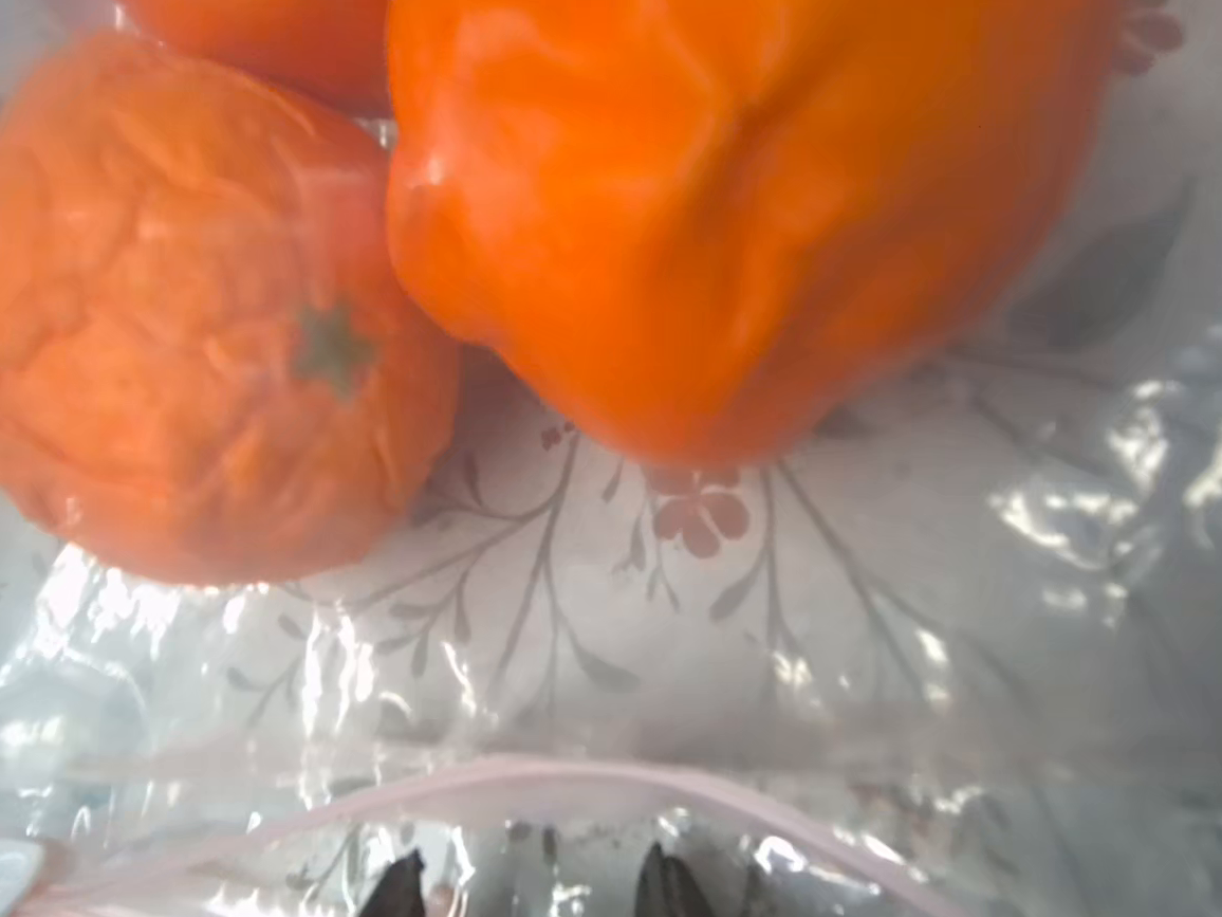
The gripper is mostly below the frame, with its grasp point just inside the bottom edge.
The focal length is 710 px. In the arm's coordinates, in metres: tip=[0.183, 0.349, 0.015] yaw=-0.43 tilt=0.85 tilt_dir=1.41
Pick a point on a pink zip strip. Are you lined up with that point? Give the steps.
Pink zip strip: pixel (548, 772)
Where the gripper would land if lowered straight down: (560, 894)
Offset right in the image ≈ -0.002 m
Offset up in the image ≈ 0.016 m
Image right, in the arm's axes = (cos(yaw), sin(yaw)) = (cos(-0.43), sin(-0.43)) = (0.909, -0.417)
Image up, in the arm's axes = (-sin(yaw), cos(yaw)) = (0.417, 0.909)
Move = offset right × image right + offset up × image up = -0.002 × (0.909, -0.417) + 0.016 × (0.417, 0.909) = (0.005, 0.015) m
Goal = tip + move = (0.183, 0.349) + (0.005, 0.015) = (0.188, 0.364) m
Distance to move = √(0.005² + 0.015²) = 0.016 m
Lined up (within 0.02 m)? 0.016 < 0.02, so yes
